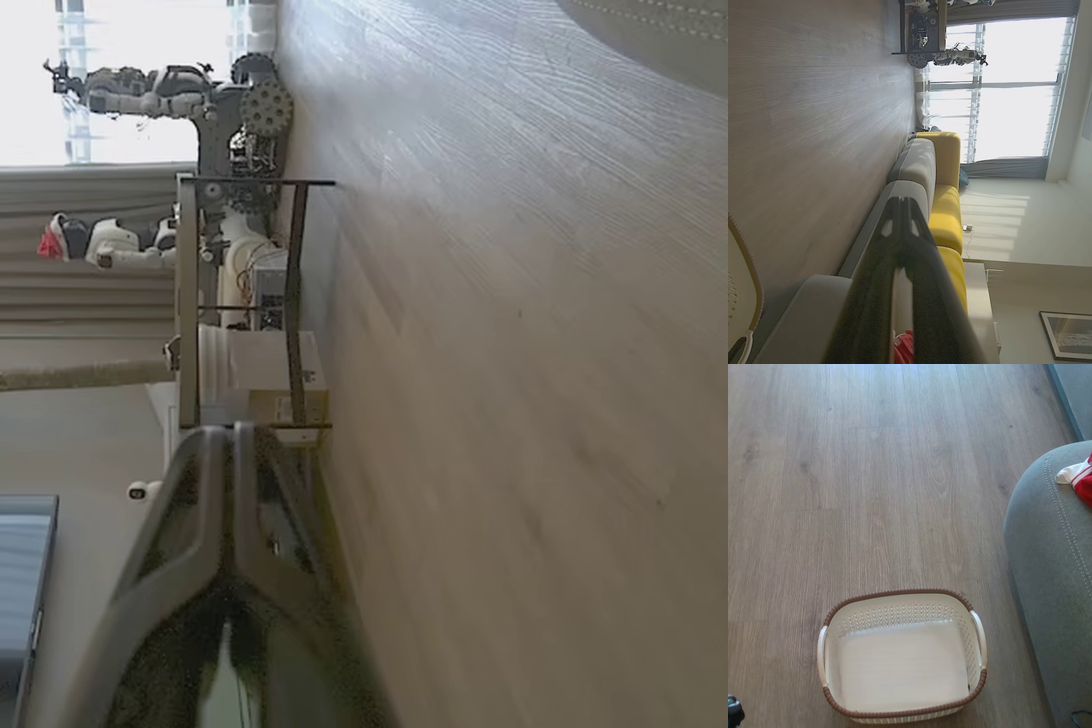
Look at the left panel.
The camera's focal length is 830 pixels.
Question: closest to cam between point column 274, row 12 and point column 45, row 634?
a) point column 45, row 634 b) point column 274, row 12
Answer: a)

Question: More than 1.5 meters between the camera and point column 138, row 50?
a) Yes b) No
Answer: a)

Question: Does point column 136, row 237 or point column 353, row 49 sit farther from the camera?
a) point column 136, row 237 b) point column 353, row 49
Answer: a)

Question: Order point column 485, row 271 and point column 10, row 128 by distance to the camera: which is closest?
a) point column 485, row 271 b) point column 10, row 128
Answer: a)

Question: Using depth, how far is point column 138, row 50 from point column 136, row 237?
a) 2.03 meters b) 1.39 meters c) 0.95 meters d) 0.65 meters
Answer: c)

